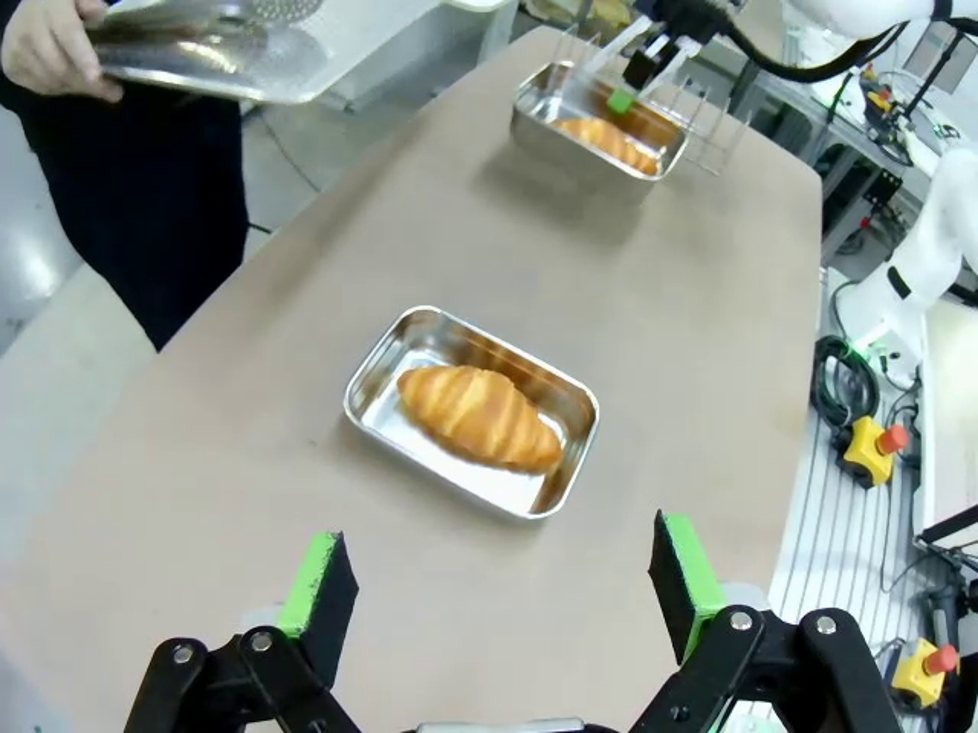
Express, in the camera's frame, the shift needed to bring the brown croissant at pixel (x=592, y=130) to the location of the tray at pixel (x=425, y=336): left/right, up/down, forward/back. Give it in inches. Positive means left and up and forward. -> [+6.9, -9.9, -4.6]
Does the tray at pixel (x=425, y=336) have a width larger than 7.5 inches? Return a boolean. -> false
To get to the brown croissant at pixel (x=592, y=130), does the ridged golden-brown oval croissant at pixel (x=469, y=408) need to travel up or down in the frame? -> up
